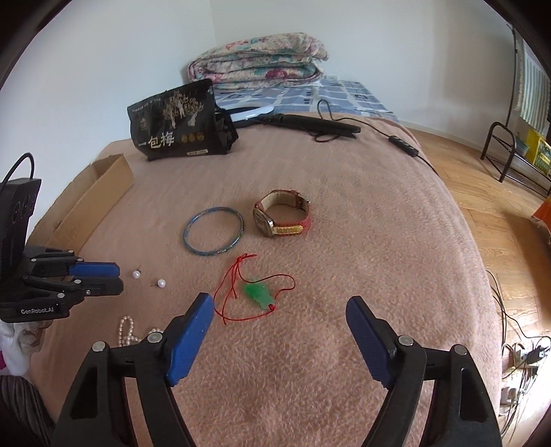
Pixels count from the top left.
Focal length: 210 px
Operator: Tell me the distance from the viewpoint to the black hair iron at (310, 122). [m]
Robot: 0.378
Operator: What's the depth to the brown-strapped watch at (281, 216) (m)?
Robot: 0.229
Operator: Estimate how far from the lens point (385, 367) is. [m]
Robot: 0.060
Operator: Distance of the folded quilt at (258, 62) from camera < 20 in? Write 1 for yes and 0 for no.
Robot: 0
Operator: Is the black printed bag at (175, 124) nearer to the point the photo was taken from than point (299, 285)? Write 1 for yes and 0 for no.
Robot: 0
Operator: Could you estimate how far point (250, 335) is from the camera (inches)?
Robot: 5.9
